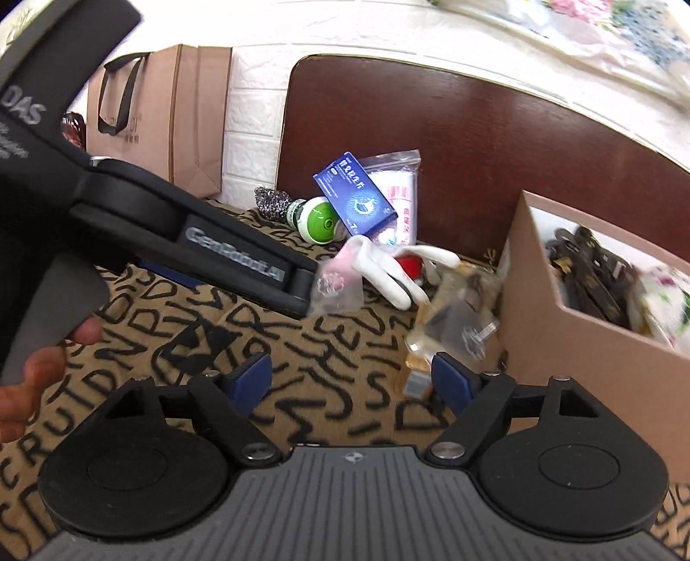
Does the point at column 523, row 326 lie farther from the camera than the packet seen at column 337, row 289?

Nope

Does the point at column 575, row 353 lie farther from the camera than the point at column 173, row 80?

Nope

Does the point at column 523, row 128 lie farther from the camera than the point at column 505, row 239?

Nope

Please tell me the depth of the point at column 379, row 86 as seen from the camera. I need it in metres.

Approximately 0.354 m

